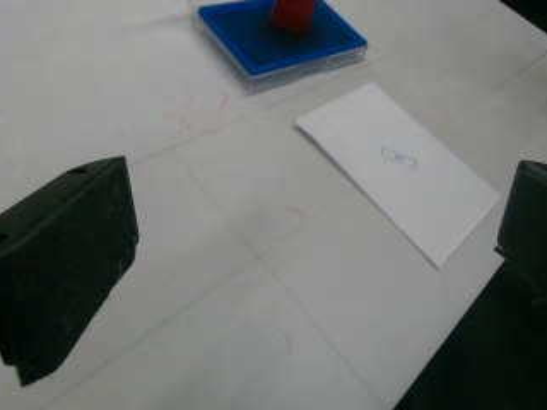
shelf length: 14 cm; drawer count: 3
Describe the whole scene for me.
Two dark gripper jaws frame a pale surface marked with faint lines and a few reddish marks. A white piece of paper with a small blue printed mark lies on the right, and a blue pad in a clear case with a red block on it sits near the top. Dark areas show past the edges of the pale surface.

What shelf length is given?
14 cm

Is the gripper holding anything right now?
No, nothing.

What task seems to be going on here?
The robot seems to be set up to stamp the paper using the red block and the blue ink pad.

pixel (x=158, y=134) vs the tray at (x=272, y=43), which is further away
Reply in plain English.
I'd go with the tray at (x=272, y=43).

